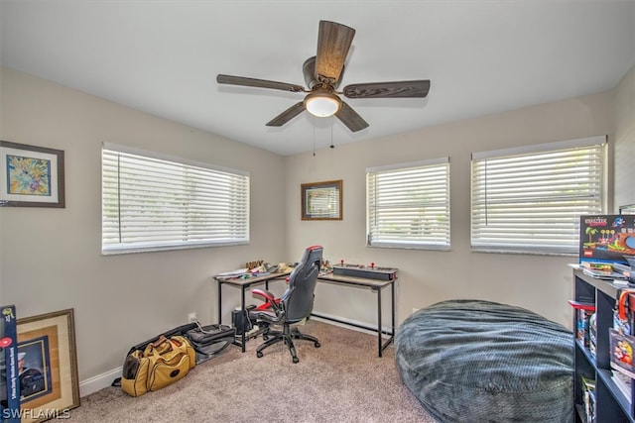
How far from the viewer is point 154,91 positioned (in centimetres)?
220

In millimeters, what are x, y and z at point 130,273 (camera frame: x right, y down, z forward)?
(-1724, 576, 2445)

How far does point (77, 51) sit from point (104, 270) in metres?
1.68

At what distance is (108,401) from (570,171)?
4320mm

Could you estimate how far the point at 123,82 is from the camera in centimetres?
206

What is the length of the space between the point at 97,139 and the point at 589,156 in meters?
4.27

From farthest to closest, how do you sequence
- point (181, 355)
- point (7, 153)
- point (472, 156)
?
1. point (472, 156)
2. point (181, 355)
3. point (7, 153)

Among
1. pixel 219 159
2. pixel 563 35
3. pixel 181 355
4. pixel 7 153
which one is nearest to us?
pixel 563 35

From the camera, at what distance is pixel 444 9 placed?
1356 mm

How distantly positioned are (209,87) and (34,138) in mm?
1321

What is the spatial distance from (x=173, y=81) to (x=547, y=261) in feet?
11.6

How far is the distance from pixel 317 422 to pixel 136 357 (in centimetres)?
157

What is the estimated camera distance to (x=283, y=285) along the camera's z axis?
4.05 metres

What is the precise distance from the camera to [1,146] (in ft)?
5.98

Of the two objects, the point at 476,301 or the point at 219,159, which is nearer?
the point at 476,301

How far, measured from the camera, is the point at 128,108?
248 cm

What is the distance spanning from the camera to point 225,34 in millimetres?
1546

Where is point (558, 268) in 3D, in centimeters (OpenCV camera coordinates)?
(216, 52, 239)

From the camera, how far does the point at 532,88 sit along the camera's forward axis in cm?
218

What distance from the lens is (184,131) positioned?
2.92 meters

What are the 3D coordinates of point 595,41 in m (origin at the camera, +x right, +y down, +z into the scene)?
(1.68, -1.03, 1.61)

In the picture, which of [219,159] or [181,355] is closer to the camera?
[181,355]

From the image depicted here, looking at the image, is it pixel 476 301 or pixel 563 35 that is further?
pixel 476 301
